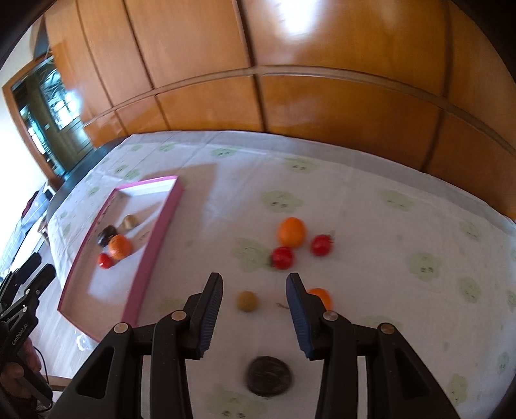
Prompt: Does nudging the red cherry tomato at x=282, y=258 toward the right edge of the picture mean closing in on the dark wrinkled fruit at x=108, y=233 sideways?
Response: no

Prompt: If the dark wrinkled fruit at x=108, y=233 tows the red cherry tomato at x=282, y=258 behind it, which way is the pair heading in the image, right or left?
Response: left

